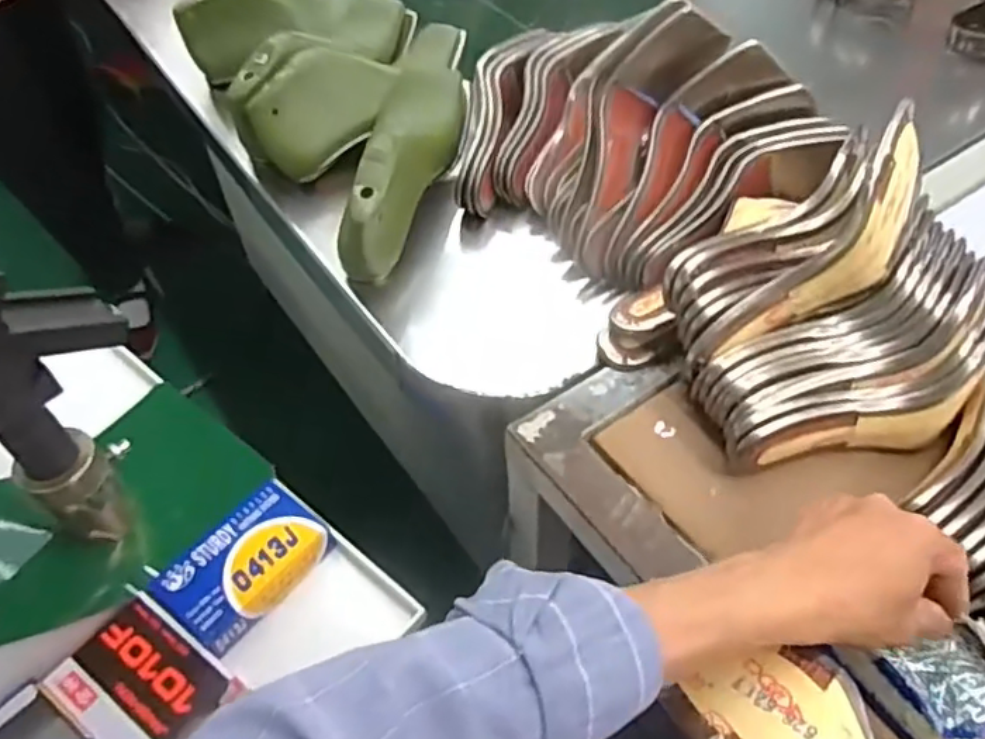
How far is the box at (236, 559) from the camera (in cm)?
58.3
